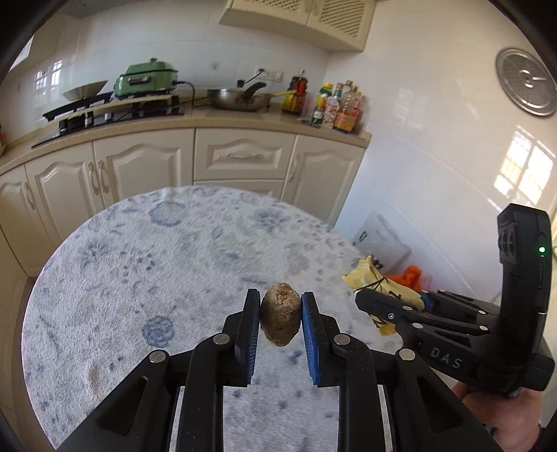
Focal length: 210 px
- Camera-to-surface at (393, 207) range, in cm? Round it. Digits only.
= 88
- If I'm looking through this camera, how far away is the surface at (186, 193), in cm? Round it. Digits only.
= 39
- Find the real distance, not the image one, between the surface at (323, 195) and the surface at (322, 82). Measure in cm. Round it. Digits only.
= 82
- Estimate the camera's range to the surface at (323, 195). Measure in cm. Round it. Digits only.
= 109
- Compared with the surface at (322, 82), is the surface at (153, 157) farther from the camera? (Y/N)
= N
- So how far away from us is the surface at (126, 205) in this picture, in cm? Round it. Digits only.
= 33
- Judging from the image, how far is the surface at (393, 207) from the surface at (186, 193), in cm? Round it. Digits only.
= 86
